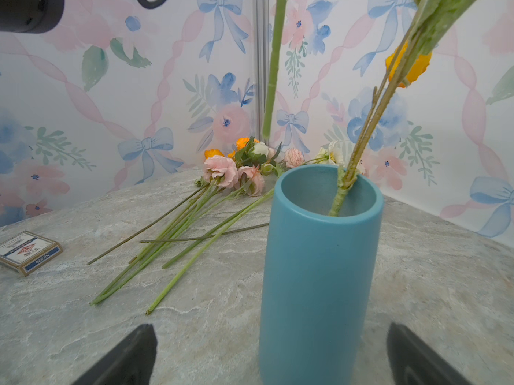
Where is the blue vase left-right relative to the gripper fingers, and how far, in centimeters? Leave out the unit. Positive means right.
+3.0

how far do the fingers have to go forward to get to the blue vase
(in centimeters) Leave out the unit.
5.4

